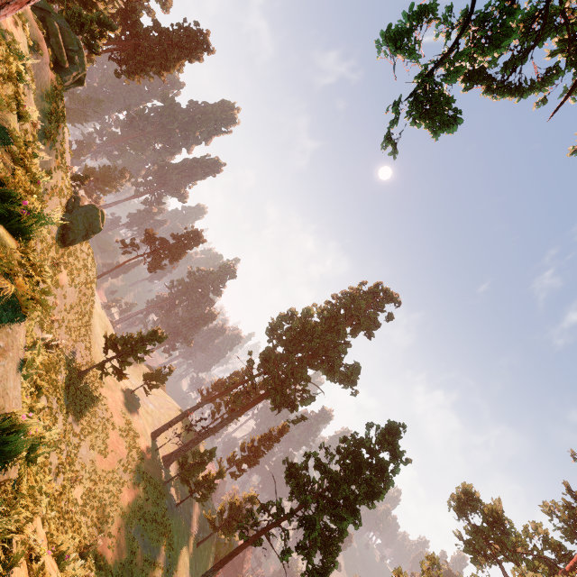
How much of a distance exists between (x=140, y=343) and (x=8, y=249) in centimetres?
3035

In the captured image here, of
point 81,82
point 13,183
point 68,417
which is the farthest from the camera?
point 68,417

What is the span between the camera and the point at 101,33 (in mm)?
20703

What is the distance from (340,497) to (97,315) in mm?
42906

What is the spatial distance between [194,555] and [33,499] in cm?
4135

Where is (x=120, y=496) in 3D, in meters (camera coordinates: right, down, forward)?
(-14.48, 17.90, 24.84)

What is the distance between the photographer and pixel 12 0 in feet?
14.0

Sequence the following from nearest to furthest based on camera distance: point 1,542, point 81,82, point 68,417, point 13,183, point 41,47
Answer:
point 1,542 < point 13,183 < point 41,47 < point 81,82 < point 68,417

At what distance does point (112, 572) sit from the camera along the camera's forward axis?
20578 mm

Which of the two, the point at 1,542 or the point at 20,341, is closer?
the point at 1,542

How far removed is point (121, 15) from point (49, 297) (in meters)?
39.5

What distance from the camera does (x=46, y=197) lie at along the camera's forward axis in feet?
61.2

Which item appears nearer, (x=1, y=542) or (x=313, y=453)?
(x=1, y=542)

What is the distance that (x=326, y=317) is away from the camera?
4200 centimetres

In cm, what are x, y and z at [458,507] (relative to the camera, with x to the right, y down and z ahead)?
(2200, 2830, 3734)

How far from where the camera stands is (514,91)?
13227 millimetres

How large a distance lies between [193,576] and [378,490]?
84.7ft

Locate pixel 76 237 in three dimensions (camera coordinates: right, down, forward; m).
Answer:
(-18.12, -4.35, 24.62)

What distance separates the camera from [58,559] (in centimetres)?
572

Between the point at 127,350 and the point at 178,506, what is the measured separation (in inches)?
814

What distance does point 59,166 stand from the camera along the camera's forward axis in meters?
19.3

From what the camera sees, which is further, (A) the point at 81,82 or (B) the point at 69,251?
(B) the point at 69,251

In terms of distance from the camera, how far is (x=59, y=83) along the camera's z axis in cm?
1652
